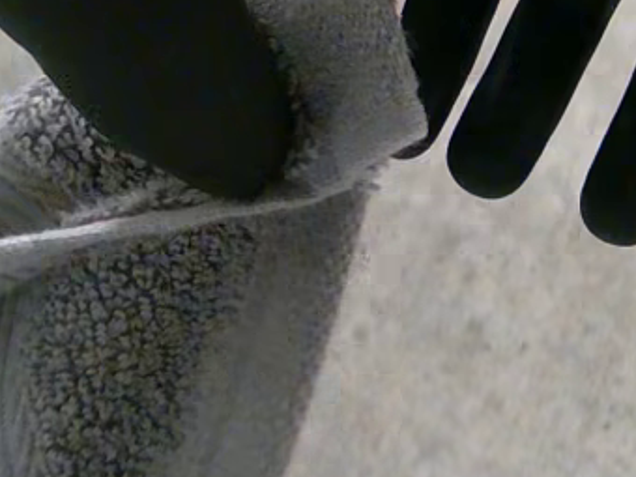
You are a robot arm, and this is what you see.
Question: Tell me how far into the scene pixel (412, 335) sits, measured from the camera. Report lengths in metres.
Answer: 0.664 m

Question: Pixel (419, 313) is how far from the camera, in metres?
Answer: 0.665 m

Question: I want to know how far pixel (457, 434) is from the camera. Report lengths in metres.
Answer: 0.641 m

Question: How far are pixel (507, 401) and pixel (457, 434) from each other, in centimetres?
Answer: 5.3 cm

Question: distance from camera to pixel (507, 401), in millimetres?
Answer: 633 mm

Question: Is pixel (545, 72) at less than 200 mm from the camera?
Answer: yes

